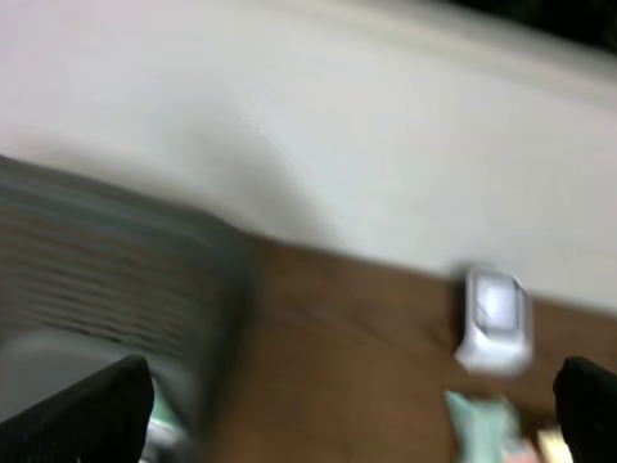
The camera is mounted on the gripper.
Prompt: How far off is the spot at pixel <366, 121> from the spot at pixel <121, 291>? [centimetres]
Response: 31.2cm

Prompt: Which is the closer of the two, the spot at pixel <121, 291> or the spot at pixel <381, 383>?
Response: The spot at pixel <121, 291>

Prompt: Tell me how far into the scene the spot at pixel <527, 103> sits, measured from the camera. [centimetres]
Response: 41.6cm

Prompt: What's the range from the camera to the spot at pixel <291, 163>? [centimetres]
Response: 53.0cm

